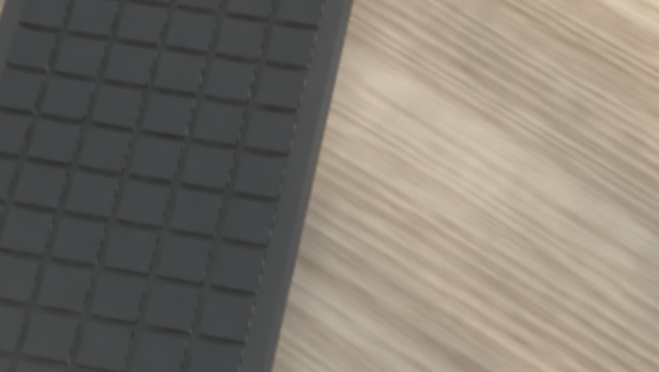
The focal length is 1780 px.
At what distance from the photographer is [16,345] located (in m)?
0.60

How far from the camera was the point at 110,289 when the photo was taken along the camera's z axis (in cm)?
60.8

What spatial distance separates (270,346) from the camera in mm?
602

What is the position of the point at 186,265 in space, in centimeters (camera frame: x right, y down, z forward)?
(-4.9, 2.7, 61.3)

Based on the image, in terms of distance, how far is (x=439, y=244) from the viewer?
2.095ft

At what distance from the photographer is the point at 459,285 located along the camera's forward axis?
0.63 metres

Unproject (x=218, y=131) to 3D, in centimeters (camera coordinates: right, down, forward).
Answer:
(-4.0, -2.0, 64.1)

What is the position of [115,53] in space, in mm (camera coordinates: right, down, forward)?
(-79, -49, 658)

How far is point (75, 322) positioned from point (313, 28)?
0.487 feet

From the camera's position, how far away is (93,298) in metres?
0.61

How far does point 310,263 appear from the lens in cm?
63.4

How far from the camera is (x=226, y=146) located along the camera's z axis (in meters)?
0.64

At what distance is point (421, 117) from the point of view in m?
0.67
